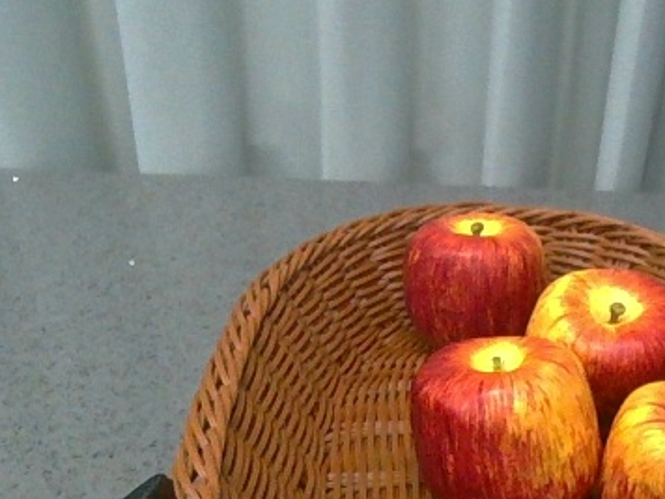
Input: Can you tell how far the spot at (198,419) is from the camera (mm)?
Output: 253 mm or so.
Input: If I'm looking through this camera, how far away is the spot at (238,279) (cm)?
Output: That's 49.3 cm.
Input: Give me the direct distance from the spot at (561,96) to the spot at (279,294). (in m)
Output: 0.405 m or so.
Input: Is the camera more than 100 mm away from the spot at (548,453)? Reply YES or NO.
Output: YES
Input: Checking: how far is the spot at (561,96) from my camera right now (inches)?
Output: Close to 25.3 in.
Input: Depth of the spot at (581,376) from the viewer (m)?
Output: Depth: 0.257 m.
